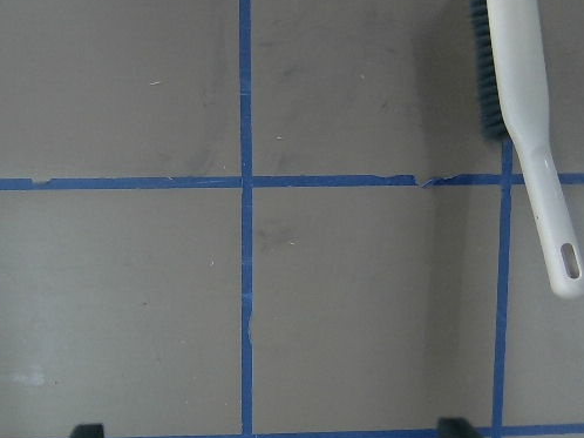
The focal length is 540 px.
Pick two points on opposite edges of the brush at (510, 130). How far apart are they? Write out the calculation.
True size ~ 5.7 cm
Opposite edges: (485, 135), (548, 124)
Apparent size = sqrt((548 - 485)**2 + (135 - 124)**2) = 64 px
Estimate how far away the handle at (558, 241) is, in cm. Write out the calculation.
True size ~ 12.1 cm
Opposite edges: (535, 148), (573, 297)
Apparent size = sqrt((573 - 535)**2 + (297 - 148)**2) = 154 px
Depth = focal length * true size / apparent size = 540 * 12.1 / 154 = 42.4 cm
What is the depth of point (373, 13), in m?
0.478
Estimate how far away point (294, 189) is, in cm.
48.9
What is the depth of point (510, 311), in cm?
50.7
